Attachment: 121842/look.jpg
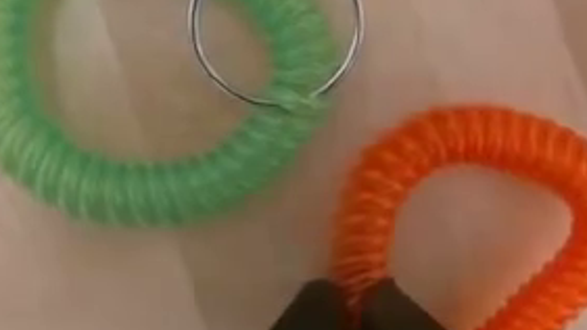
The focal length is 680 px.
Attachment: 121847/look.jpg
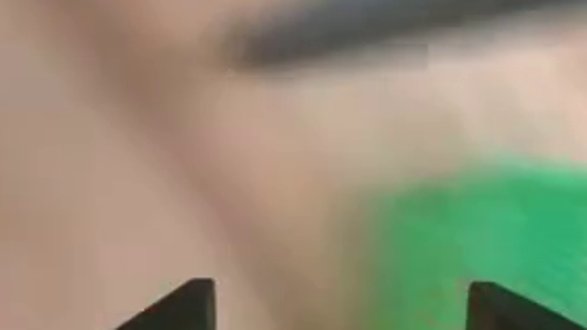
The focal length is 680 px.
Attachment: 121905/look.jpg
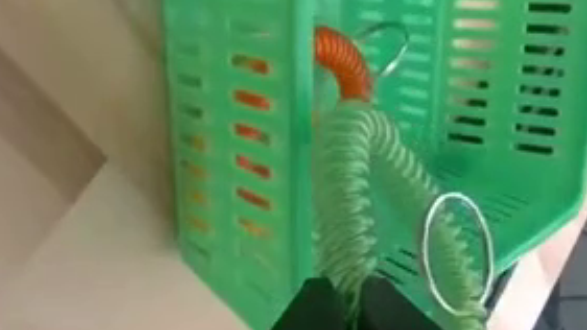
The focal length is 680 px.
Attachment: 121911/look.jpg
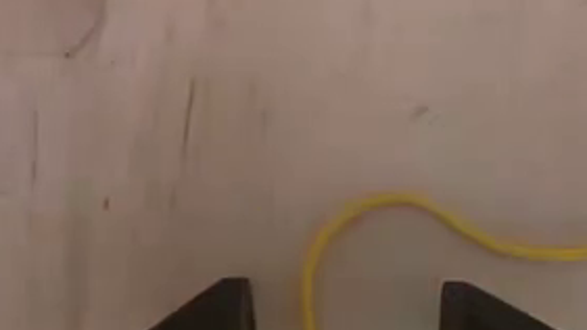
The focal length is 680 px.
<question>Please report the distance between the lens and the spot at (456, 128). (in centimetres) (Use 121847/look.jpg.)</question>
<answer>26.2</answer>
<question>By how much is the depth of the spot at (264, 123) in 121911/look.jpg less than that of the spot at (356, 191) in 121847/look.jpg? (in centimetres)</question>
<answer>13.2</answer>
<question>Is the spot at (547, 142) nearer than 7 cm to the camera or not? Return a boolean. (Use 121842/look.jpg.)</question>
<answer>false</answer>
